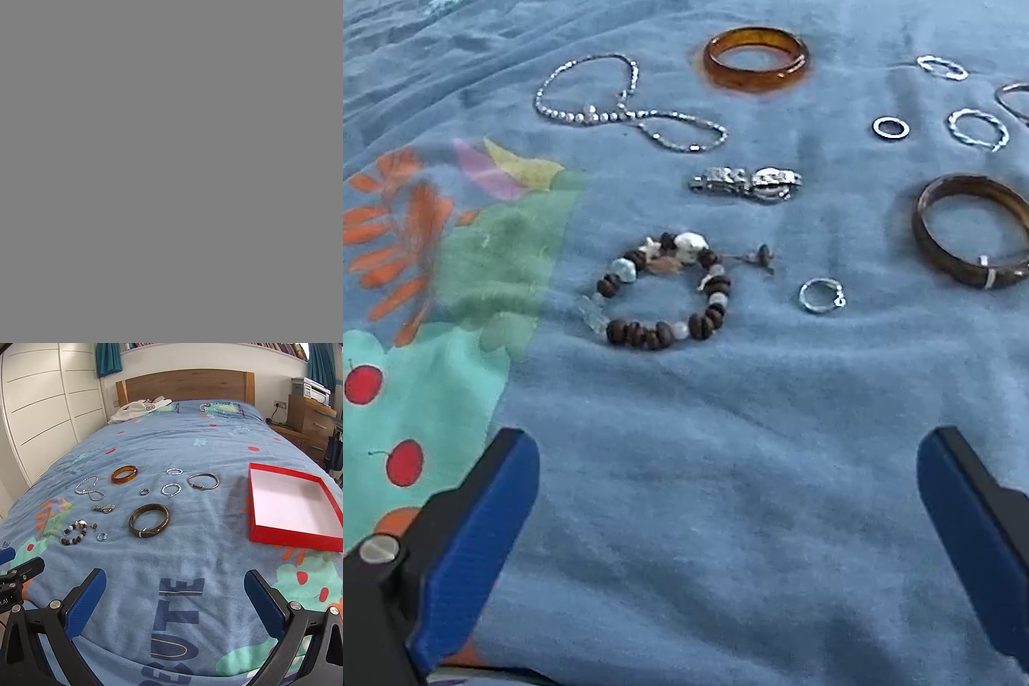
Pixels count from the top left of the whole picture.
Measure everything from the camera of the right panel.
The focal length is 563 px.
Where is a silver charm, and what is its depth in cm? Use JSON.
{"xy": [748, 184], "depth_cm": 29.9}
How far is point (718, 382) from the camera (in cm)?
22.5
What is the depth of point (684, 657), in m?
0.160
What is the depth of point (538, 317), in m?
0.246
